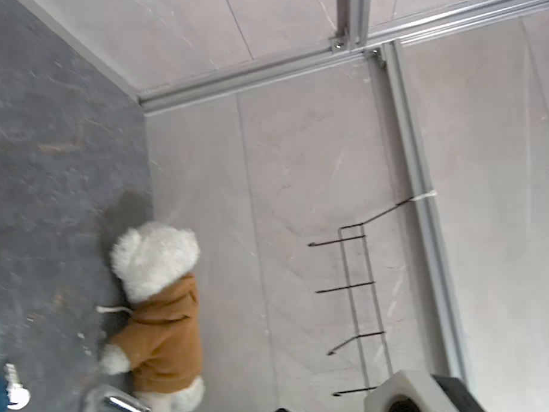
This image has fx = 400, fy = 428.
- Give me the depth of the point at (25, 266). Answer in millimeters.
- It's about 404mm away.
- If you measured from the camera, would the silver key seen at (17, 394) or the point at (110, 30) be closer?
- The silver key seen at (17, 394) sits closer.
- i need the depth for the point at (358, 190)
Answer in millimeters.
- Roughly 736mm from the viewpoint.
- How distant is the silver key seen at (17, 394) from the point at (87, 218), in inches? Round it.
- 9in
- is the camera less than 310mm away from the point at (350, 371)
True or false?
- False
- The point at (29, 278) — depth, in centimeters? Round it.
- Maybe 41cm.
